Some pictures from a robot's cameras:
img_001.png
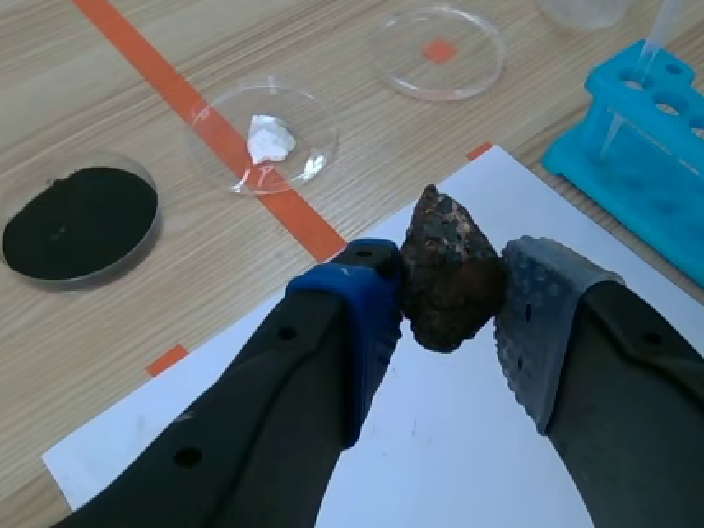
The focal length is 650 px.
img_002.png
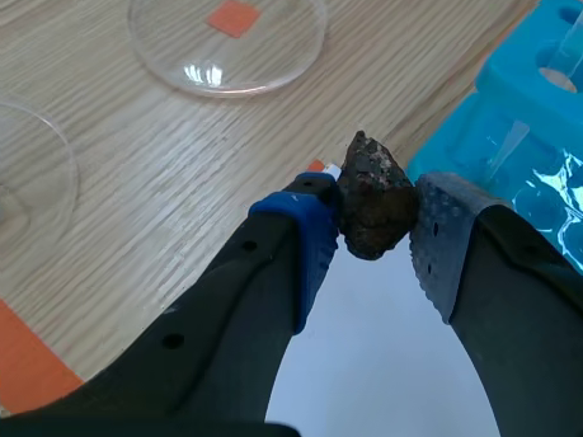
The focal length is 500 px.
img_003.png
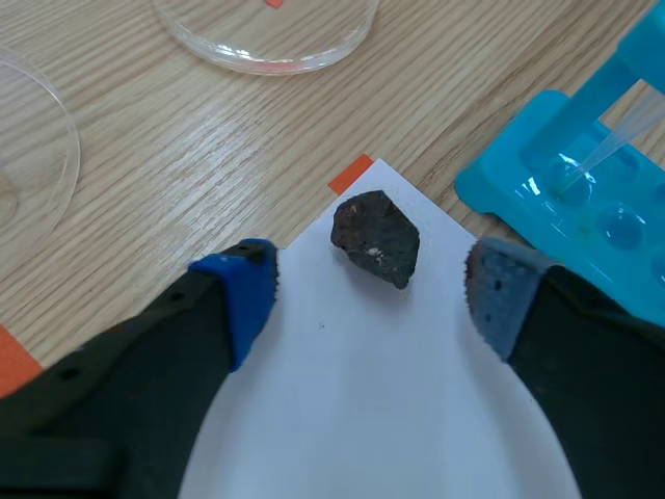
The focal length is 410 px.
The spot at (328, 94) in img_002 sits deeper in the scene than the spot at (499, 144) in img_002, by 5cm.
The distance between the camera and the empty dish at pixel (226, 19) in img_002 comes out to 24cm.
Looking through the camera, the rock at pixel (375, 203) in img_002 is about 13cm away.
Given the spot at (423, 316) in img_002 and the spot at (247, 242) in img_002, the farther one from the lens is the spot at (423, 316) in img_002.
